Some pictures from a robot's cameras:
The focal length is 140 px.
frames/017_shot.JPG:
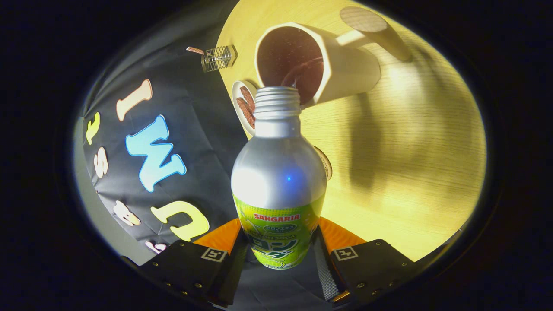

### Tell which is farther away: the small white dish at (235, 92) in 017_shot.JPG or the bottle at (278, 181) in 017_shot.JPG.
The small white dish

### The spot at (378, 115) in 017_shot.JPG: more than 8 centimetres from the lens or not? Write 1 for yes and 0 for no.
1

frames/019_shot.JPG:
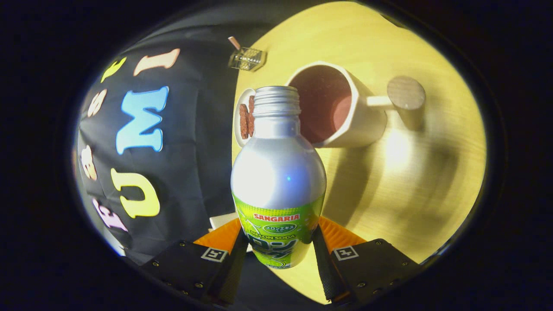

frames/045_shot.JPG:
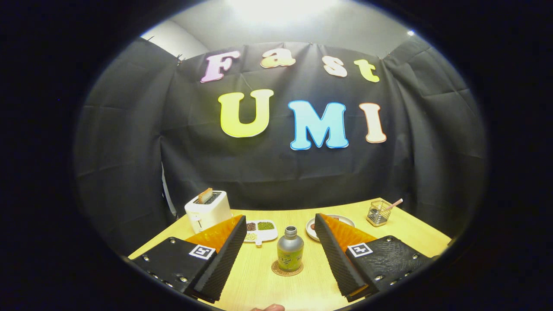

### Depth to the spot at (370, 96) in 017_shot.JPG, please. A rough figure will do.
14 centimetres

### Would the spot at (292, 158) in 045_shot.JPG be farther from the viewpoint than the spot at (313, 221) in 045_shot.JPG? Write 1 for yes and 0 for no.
1

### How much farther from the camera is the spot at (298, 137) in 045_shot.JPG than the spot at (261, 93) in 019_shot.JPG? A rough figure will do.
63 centimetres

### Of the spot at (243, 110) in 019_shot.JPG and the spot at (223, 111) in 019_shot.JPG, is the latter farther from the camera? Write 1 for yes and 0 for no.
1

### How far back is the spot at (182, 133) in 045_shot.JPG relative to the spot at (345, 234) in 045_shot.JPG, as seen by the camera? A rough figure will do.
58 centimetres

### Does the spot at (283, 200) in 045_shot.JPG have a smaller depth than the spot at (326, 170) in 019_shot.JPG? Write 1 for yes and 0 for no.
0

